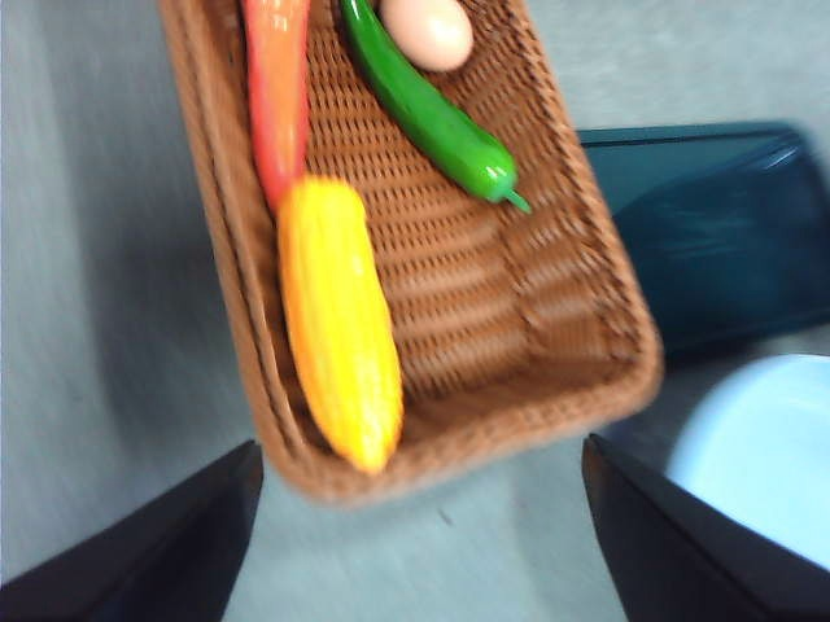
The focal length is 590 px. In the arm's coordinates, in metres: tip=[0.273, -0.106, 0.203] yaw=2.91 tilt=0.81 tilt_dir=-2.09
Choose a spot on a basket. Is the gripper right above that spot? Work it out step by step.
Basket: at (590, 311)
Where the gripper would land: (340, 506)
Offset right in the image ~ 0.133 m
Offset up in the image ~ 0.105 m
Image right, in the arm's axes = (cos(yaw), sin(yaw)) = (cos(2.91), sin(2.91)) = (-0.973, 0.230)
Image up, in the arm's axes = (-sin(yaw), cos(yaw)) = (-0.230, -0.973)
Move = offset right * image right + offset up * image up = 0.133 * (-0.973, 0.230) + 0.105 * (-0.230, -0.973) = (-0.154, -0.072) m
Goal = tip + move = (0.273, -0.106) + (-0.154, -0.072) = (0.119, -0.178) m
Length of the move = sqrt((-0.154)**2 + (-0.072)**2) = 0.170 m
Lined up (within 0.02 m)? 0.170 >= 0.02, so no
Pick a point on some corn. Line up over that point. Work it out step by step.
Corn: at (337, 318)
Where the gripper would land: (340, 506)
Offset right in the image ~ -0.007 m
Offset up in the image ~ 0.074 m
Image right, in the arm's axes = (cos(yaw), sin(yaw)) = (cos(2.91), sin(2.91)) = (-0.973, 0.230)
Image up, in the arm's axes = (-sin(yaw), cos(yaw)) = (-0.230, -0.973)
Move = offset right * image right + offset up * image up = -0.007 * (-0.973, 0.230) + 0.074 * (-0.230, -0.973) = (-0.010, -0.074) m
Goal = tip + move = (0.273, -0.106) + (-0.010, -0.074) = (0.263, -0.180) m
Length of the move = sqrt((-0.010)**2 + (-0.074)**2) = 0.075 m
Lined up to begin with (within 0.02 m)? 0.075 >= 0.02, so no
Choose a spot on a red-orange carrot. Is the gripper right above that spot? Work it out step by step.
Red-orange carrot: at (276, 91)
Where the gripper would land: (340, 506)
Offset right in the image ~ -0.043 m
Offset up in the image ~ 0.195 m
Image right, in the arm's axes = (cos(yaw), sin(yaw)) = (cos(2.91), sin(2.91)) = (-0.973, 0.230)
Image up, in the arm's axes = (-sin(yaw), cos(yaw)) = (-0.230, -0.973)
Move = offset right * image right + offset up * image up = -0.043 * (-0.973, 0.230) + 0.195 * (-0.230, -0.973) = (-0.003, -0.200) m
Goal = tip + move = (0.273, -0.106) + (-0.003, -0.200) = (0.270, -0.306) m
Length of the move = sqrt((-0.003)**2 + (-0.200)**2) = 0.200 m
Lined up (within 0.02 m)? 0.200 >= 0.02, so no
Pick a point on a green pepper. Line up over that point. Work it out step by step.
Green pepper: at (429, 112)
Where the gripper would land: (340, 506)
Offset right in the image ~ 0.041 m
Offset up in the image ~ 0.214 m
Image right, in the arm's axes = (cos(yaw), sin(yaw)) = (cos(2.91), sin(2.91)) = (-0.973, 0.230)
Image up, in the arm's axes = (-sin(yaw), cos(yaw)) = (-0.230, -0.973)
Move = offset right * image right + offset up * image up = 0.041 * (-0.973, 0.230) + 0.214 * (-0.230, -0.973) = (-0.089, -0.199) m
Goal = tip + move = (0.273, -0.106) + (-0.089, -0.199) = (0.184, -0.305) m
Length of the move = sqrt((-0.089)**2 + (-0.199)**2) = 0.218 m
Lined up to begin with (within 0.02 m)? 0.218 >= 0.02, so no
